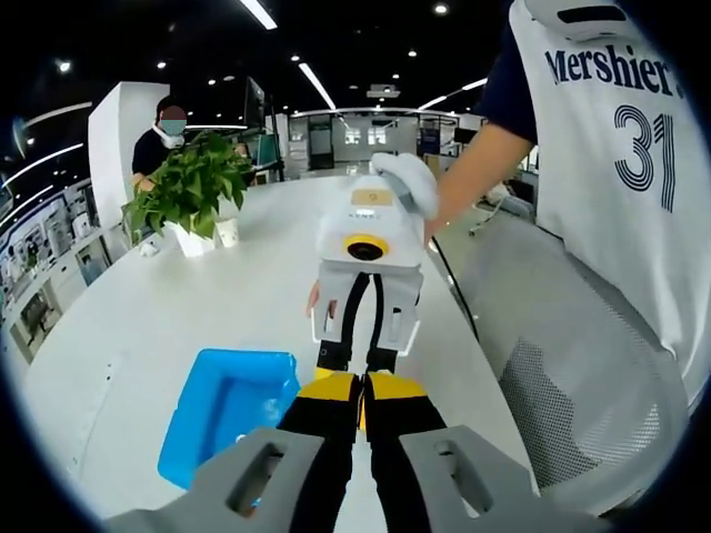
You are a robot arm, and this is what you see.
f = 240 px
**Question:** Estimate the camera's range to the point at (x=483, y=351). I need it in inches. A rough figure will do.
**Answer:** 11 in

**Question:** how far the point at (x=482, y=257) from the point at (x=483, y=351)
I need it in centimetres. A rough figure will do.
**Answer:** 15 cm

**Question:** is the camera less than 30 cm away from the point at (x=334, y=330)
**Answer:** Yes

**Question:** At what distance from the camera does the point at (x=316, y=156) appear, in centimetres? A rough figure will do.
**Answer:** 524 cm

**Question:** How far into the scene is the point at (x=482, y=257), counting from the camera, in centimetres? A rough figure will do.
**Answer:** 35 cm

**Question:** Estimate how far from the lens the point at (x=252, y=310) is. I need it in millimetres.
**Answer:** 362 mm

